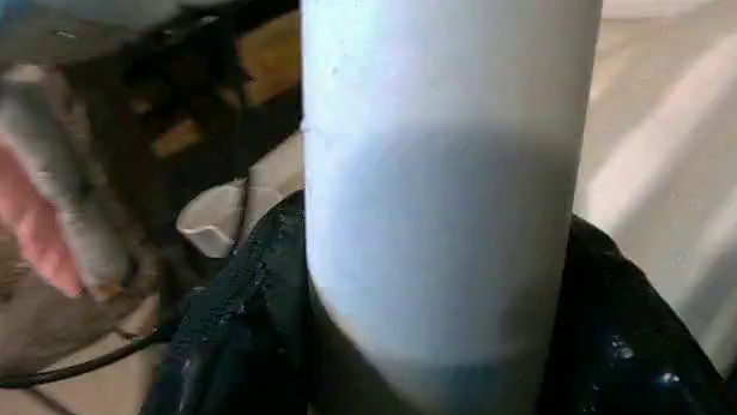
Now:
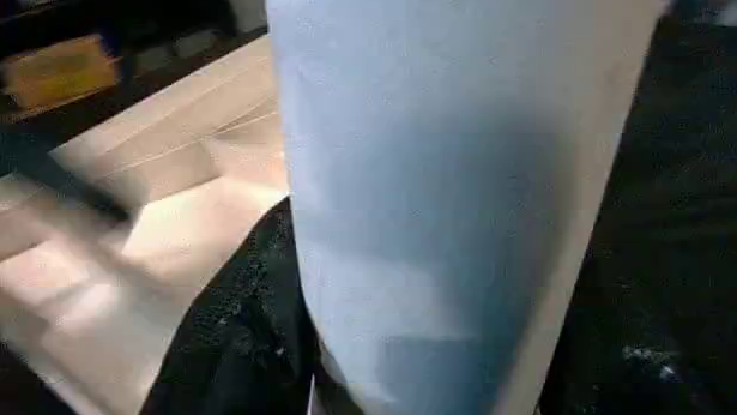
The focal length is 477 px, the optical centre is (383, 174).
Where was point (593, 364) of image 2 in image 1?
on the gripper
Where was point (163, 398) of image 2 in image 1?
on the gripper
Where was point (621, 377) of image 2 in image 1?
on the gripper
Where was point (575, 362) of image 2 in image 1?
on the gripper
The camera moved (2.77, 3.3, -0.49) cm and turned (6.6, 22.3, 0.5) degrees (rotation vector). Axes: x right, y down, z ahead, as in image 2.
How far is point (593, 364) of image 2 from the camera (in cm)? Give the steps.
Match in image 1: it moves with the camera, so can't triangulate
Depth ≈ 7.0 cm
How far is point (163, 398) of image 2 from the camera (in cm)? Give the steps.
Match in image 1: it moves with the camera, so can't triangulate
Depth ≈ 5.6 cm
